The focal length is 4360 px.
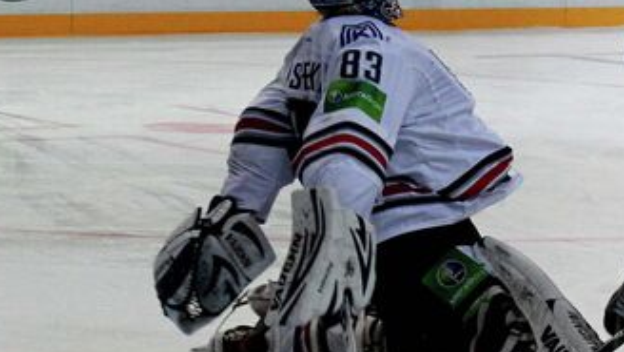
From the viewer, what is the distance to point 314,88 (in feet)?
27.0

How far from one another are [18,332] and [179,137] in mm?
6740

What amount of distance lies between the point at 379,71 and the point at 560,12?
64.1 feet

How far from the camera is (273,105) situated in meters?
8.60

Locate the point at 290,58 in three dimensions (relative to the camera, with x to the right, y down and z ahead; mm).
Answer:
(-42, -227, 8404)

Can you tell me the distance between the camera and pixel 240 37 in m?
24.6

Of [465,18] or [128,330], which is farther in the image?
[465,18]

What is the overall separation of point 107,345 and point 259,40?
1476 cm

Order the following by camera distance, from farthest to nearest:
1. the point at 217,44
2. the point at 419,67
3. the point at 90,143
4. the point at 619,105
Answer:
the point at 217,44 > the point at 619,105 > the point at 90,143 > the point at 419,67

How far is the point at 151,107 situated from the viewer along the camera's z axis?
1816 cm

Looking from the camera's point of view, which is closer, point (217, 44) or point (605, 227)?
point (605, 227)

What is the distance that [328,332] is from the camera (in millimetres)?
8788

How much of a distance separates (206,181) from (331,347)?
18.3 feet

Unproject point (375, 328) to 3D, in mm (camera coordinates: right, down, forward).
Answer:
(127, 303, 8693)

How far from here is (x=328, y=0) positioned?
8.21 meters

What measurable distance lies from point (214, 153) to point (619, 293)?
6611mm

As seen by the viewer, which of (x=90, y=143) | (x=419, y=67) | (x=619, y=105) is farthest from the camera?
(x=619, y=105)

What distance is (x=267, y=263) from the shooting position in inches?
340

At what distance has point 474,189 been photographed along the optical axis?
831 centimetres

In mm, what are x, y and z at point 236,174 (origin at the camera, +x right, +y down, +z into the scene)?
(-150, -4, 8693)

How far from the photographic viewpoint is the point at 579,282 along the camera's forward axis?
441 inches

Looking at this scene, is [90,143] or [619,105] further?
[619,105]

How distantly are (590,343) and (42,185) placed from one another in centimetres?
622
